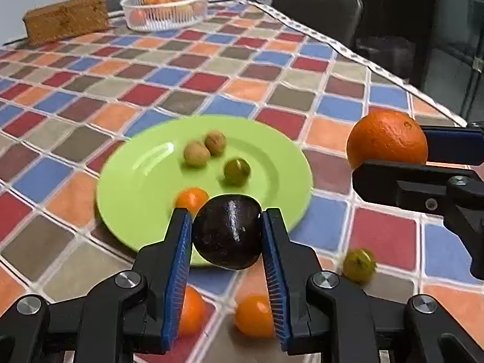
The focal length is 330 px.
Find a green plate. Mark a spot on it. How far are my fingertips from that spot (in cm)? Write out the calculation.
Where the fingertips would meet: pixel (225, 220), depth ~ 13.1 cm
Green plate: pixel (141, 181), depth ~ 34.6 cm
Forward = object depth - fingertip depth = 34.6 - 13.1 = 21.5 cm
Right of the fingertips ~ -9.1 cm
Down from the fingertips ~ 1.7 cm
Distance = sqrt(forward**2 + right**2 + down**2) = sqrt(21.5**2 + (-9.1)**2 + 1.7**2) = 23.4 cm
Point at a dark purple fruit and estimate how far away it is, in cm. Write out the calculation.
Pixel: (228, 225)
Opposite edges: (226, 194), (226, 268)
Size in pixels = 268 - 194 = 74 px
Real size ~ 2.8 cm
Depth = focal length * real size / size in pixels = 330 * 2.8 / 74 = 12.5 cm
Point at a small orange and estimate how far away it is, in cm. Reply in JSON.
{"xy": [384, 135], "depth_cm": 13.1}
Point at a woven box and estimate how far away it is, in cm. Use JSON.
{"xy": [81, 15], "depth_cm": 85.0}
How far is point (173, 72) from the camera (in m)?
0.599
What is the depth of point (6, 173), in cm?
37.1
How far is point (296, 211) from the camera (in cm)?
28.7
